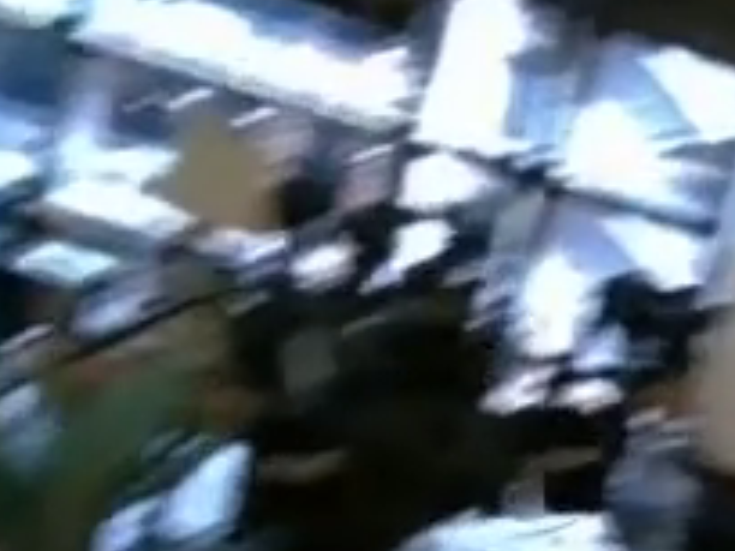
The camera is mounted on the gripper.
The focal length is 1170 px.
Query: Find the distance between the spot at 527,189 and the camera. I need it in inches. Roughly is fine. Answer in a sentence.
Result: The spot at 527,189 appears at a camera distance of 158 inches.
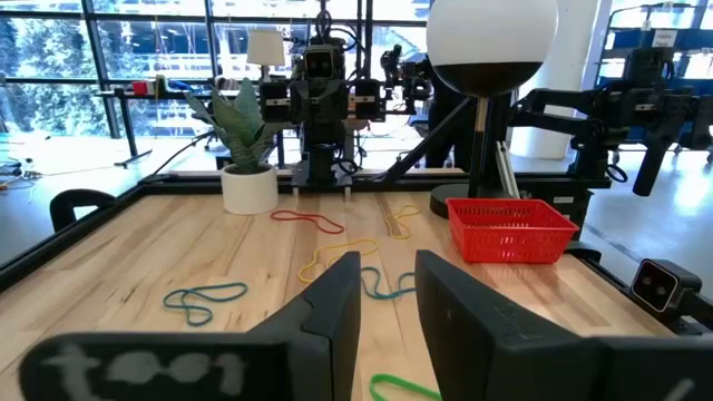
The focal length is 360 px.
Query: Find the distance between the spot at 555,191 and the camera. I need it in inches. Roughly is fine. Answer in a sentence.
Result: The spot at 555,191 appears at a camera distance of 31 inches.
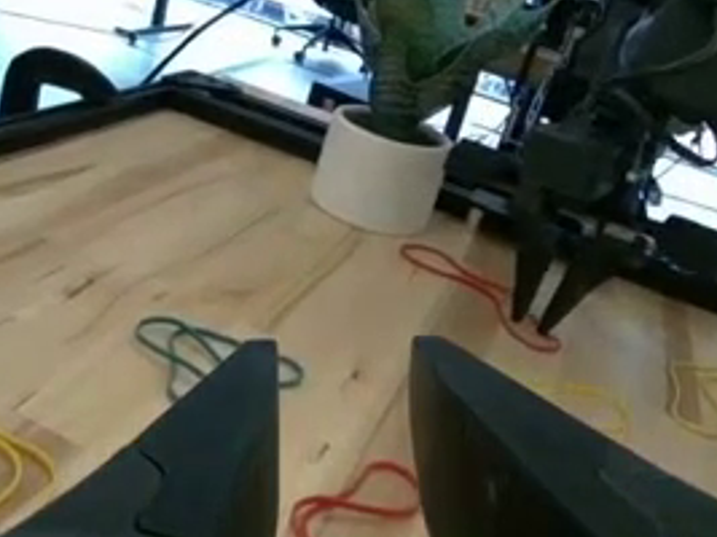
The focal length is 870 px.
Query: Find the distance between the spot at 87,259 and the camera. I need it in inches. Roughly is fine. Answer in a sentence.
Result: The spot at 87,259 appears at a camera distance of 20 inches.
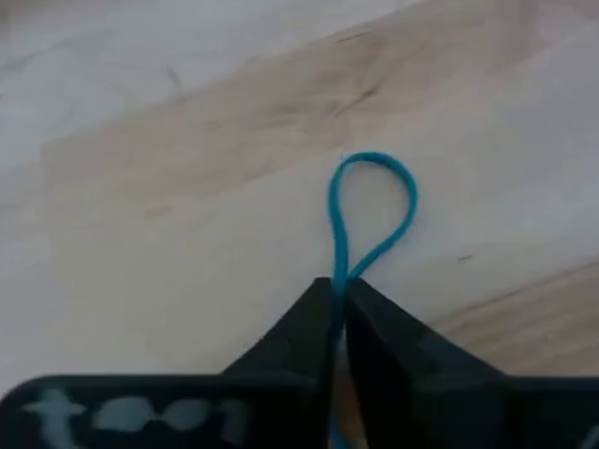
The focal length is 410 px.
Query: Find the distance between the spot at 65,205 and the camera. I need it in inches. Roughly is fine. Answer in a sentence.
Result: The spot at 65,205 appears at a camera distance of 5 inches.
